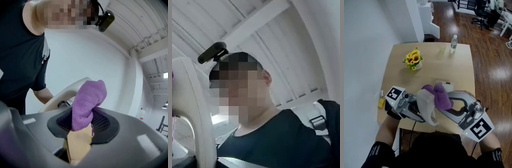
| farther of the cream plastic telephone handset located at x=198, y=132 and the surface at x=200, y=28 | the surface at x=200, y=28 |
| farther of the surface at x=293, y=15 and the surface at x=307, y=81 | the surface at x=307, y=81 |
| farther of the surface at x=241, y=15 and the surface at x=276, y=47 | the surface at x=276, y=47 |
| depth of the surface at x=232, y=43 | 1.53 m |
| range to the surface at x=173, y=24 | 1.39 m |
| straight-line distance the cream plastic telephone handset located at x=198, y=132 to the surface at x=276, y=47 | 1.86 m |
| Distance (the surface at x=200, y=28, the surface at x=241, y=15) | 0.60 m |
